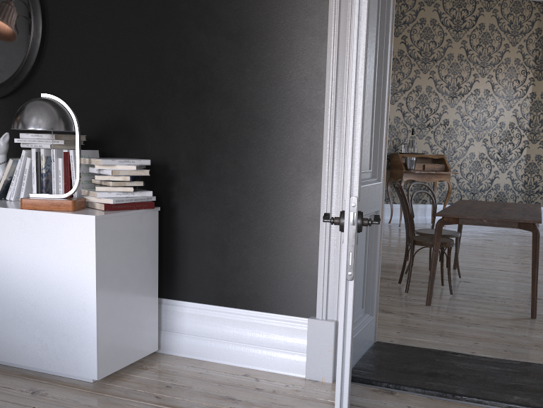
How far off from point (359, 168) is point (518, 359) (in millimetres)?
2273

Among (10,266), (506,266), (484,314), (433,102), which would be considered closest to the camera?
(10,266)

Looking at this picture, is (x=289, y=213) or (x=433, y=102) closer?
(x=289, y=213)

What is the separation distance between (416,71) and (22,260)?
341 inches

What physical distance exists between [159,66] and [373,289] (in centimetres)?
184

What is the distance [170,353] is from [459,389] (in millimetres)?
1666

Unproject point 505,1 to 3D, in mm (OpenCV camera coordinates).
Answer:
(4029, -3485, 10883)

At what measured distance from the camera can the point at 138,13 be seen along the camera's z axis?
12.0 feet

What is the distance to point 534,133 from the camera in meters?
11.2

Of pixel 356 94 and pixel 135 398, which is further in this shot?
pixel 135 398

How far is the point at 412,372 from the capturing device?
11.3 feet

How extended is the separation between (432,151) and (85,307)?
870 cm

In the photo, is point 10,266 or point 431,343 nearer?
point 10,266

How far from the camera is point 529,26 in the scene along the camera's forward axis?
434 inches

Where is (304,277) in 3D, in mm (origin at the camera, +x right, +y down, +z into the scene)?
(180, 399, 3378)

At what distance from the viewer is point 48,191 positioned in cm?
357

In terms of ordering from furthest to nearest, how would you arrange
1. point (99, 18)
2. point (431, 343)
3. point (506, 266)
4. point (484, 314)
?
1. point (506, 266)
2. point (484, 314)
3. point (431, 343)
4. point (99, 18)

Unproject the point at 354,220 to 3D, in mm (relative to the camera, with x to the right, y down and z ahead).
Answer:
(291, 57, 2175)

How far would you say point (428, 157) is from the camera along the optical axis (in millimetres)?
10324

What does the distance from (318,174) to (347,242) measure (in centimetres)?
115

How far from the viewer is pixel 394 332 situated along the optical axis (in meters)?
4.27

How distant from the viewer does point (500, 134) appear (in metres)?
11.1

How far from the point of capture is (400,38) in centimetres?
1056
